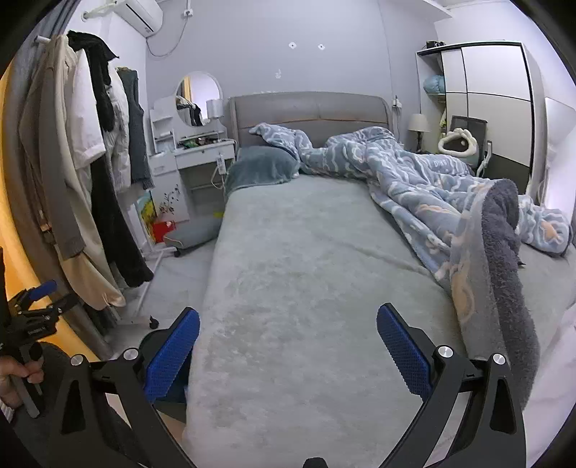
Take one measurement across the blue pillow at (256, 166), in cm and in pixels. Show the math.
Real span ~ 38.2 cm
Opposite edges: (228, 173), (294, 157)
Span in pixels = sqrt((294 - 228)**2 + (173 - 157)**2) = 68 px
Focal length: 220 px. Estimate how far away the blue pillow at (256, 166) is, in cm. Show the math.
Distance = focal length * real span / span in pixels = 220 * 38.2 / 68 = 123.6 cm
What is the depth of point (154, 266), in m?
1.253
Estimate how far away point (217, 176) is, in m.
1.669
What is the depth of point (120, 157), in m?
0.808
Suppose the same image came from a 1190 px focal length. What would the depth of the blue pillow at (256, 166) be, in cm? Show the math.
Distance = focal length * real span / span in pixels = 1190 * 38.2 / 68 = 668.5 cm
